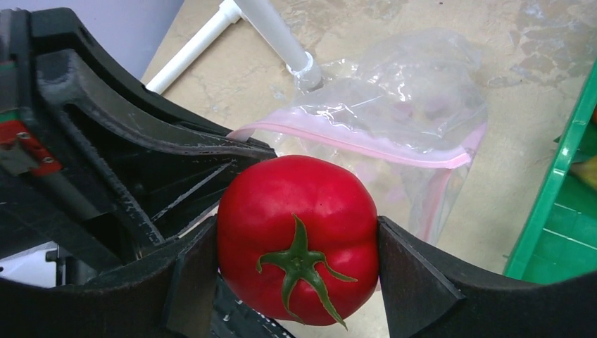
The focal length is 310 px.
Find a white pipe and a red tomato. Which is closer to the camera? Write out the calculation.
White pipe: at (274, 27), depth ≈ 30.3 cm
Red tomato: at (297, 211), depth ≈ 12.2 cm
Comparison: 12.2 < 30.3
Closer to the camera: red tomato
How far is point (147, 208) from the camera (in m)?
0.145
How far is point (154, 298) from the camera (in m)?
0.075
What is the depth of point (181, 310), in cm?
9.2
